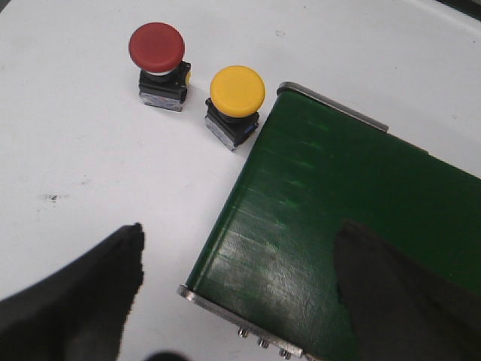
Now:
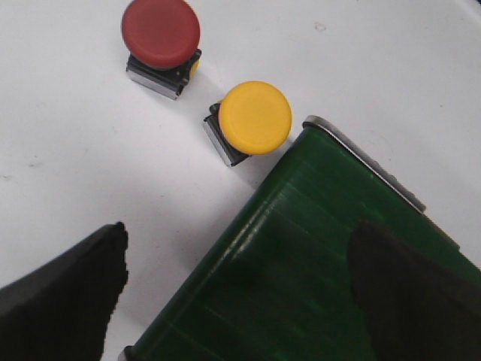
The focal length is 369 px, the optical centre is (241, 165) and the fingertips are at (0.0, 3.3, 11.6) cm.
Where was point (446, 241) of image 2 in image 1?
[414, 149]
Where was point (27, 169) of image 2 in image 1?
[80, 186]
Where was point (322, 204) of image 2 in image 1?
[304, 141]
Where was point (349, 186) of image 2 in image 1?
[321, 124]
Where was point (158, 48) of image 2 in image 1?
[156, 58]
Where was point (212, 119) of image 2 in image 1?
[209, 111]
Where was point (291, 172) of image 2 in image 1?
[274, 124]
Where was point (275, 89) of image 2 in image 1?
[247, 67]
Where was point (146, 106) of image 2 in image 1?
[160, 121]
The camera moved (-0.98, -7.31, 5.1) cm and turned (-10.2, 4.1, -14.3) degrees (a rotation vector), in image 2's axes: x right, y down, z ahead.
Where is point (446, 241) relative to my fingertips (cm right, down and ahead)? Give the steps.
Match in image 1: (414, 149)
Lens distortion: small
Corrected for the turn = (414, 149) rotated by (10.2, -4.1, 14.3) degrees = (392, 124)
Disparity in y = 124 - 241 = -117 px
Pixels from centre = 124 - 165 = -41 px
Depth = (focal length * move down - pixels from centre * move ahead) / disparity = (369 * (-7.31) - (-41) * 5.1) / (-117) = (-2697.39 - (-209.1)) / (-117) = -2488.29 / (-117) = 21.3 cm
Right of the camera: about 11.7 cm
Down from the camera: about 4.3 cm
Offset = (right, down, depth) - fingertips = (11.7, 4.3, 21.3) - (0.0, 3.3, 11.6) = (11.7, 1.0, 9.7) cm
Between the fingers? no
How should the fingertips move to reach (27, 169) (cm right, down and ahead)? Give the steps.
Match in image 1: (80, 186)
Lens distortion: small
Corrected for the turn = (80, 186) rotated by (10.2, -4.1, 14.3) degrees = (53, 74)
Disparity in y = 74 - 169 = -95 px
Pixels from centre = 74 - 165 = -91 px
Depth = (focal length * move down - pixels from centre * move ahead) / disparity = (369 * (-7.31) - (-91) * 5.1) / (-95) = (-2697.39 - (-464.1)) / (-95) = -2233.29 / (-95) = 23.5 cm
Right of the camera: about -13.4 cm
Down from the camera: about 0.3 cm
Offset = (right, down, depth) - fingertips = (-13.4, 0.3, 23.5) - (0.0, 3.3, 11.6) = (-13.4, -3.0, 11.9) cm
Between the fingers? no
